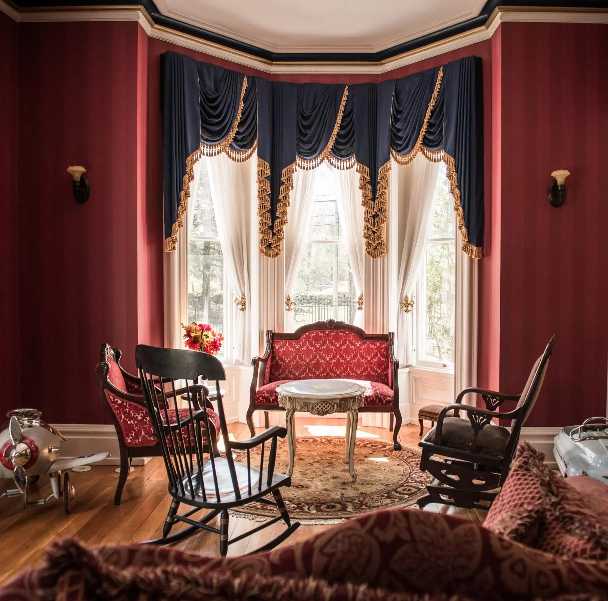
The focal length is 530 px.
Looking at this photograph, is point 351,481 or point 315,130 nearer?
point 351,481

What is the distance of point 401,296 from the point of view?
5305mm

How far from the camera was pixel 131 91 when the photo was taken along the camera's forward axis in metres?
4.09

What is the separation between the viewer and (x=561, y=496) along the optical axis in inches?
43.3

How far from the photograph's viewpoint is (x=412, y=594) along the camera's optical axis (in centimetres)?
77

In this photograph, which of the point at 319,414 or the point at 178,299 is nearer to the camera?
the point at 319,414

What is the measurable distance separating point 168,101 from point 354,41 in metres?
1.87

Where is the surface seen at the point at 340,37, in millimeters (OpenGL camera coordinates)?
(339, 2435, -4898)

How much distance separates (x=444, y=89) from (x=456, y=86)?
13cm

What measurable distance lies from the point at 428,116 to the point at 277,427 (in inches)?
130

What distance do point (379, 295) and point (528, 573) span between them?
449 cm

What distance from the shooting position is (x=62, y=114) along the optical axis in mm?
4090

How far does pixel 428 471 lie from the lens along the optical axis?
3236 mm

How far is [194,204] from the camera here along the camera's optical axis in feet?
16.3

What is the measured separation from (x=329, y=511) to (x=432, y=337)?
2.52 metres

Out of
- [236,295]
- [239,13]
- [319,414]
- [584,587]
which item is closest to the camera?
[584,587]

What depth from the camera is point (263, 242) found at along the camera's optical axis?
200 inches

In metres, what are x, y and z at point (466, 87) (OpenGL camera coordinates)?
(1.37, 1.80, -4.45)

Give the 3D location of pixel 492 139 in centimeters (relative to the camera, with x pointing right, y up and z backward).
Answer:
(155, 132, -435)

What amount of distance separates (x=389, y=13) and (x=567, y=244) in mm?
2410

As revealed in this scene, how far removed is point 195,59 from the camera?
4.59m

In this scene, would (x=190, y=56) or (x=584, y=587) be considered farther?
(x=190, y=56)

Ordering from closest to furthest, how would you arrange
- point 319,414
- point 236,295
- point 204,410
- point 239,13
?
point 204,410, point 319,414, point 239,13, point 236,295
